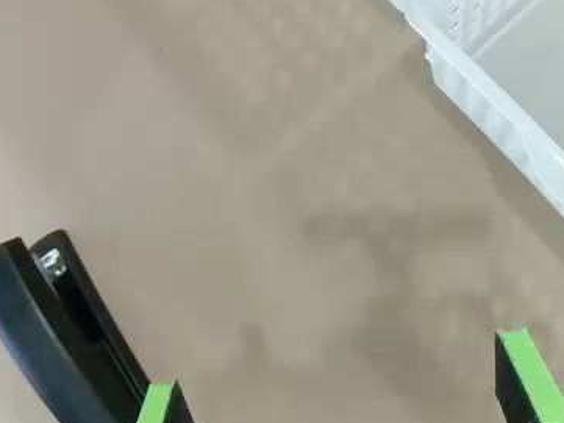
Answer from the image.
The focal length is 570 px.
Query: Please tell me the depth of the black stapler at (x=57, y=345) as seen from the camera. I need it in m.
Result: 0.221 m
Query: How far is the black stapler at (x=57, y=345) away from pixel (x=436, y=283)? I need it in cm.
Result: 16.3 cm
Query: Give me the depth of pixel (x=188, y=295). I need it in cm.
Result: 26.0 cm
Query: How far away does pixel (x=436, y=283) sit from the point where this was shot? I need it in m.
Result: 0.236 m
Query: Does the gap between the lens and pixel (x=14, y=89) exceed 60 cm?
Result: No
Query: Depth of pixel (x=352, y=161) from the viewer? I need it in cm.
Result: 24.9 cm
